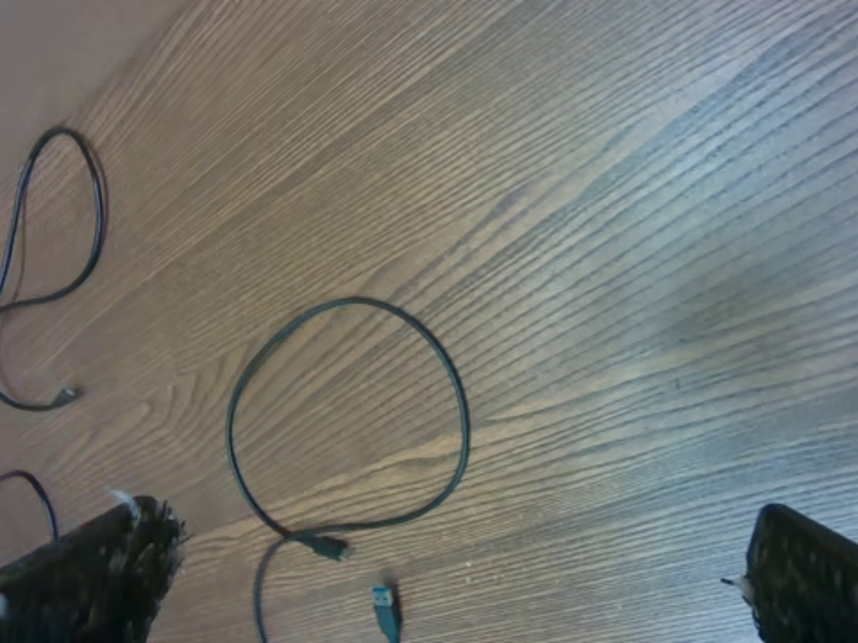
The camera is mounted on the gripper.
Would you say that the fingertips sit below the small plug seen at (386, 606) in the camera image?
no

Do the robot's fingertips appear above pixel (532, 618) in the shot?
yes

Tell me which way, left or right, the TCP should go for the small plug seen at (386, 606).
left

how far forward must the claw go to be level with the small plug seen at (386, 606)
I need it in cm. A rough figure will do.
21 cm

